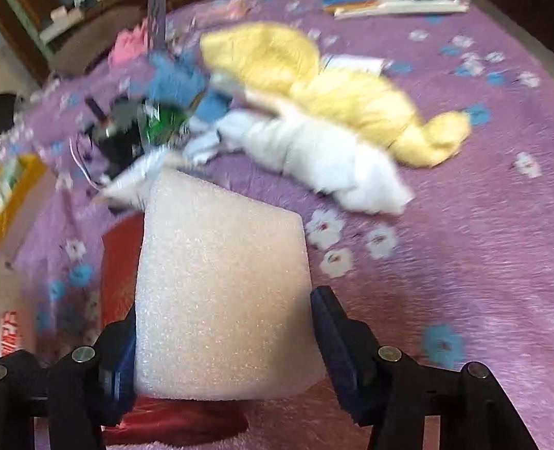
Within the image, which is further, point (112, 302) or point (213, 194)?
point (112, 302)

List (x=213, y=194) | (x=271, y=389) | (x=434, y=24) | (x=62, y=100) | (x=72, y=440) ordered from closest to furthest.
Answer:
1. (x=72, y=440)
2. (x=271, y=389)
3. (x=213, y=194)
4. (x=434, y=24)
5. (x=62, y=100)

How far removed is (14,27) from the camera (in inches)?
41.69

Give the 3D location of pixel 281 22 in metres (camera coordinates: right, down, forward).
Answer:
(0.016, -0.299, 0.411)

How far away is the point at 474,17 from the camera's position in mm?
312

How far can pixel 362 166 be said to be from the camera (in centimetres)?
16.7

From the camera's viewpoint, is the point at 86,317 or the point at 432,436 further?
the point at 86,317

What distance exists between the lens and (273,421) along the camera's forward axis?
13.1 centimetres

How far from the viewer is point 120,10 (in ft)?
1.793

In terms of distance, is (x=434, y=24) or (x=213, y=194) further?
(x=434, y=24)

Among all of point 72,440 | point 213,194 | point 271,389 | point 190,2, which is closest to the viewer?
point 72,440

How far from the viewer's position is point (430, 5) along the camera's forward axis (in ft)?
1.091

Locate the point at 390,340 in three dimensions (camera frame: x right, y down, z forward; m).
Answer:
(0.056, 0.055, 0.142)

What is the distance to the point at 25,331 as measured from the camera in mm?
124

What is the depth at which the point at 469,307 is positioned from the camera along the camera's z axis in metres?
0.138

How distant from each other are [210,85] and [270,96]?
0.208 ft

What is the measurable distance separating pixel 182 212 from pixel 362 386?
7.6 centimetres

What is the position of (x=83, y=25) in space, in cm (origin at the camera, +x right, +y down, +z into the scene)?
(-84.2, -90.8, 104.6)

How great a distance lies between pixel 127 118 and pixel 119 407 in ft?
0.786

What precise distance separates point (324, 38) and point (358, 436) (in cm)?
39.1

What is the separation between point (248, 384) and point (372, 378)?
0.039 m

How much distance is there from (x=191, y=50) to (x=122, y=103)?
0.232m

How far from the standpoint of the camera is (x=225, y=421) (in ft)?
0.414
